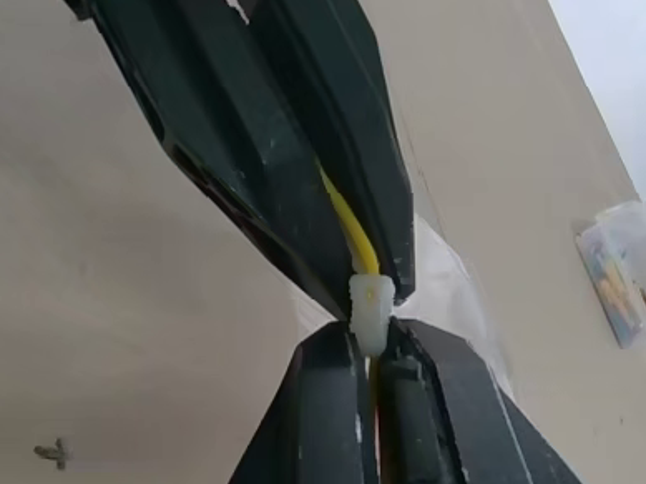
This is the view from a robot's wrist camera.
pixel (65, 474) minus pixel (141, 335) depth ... -3 cm
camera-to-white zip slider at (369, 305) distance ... 9 cm
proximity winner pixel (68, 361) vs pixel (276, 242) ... Pixel (276, 242)
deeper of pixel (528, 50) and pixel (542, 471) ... Pixel (528, 50)
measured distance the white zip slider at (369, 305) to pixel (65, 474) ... 10 cm
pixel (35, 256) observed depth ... 17 cm
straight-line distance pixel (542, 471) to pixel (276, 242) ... 5 cm
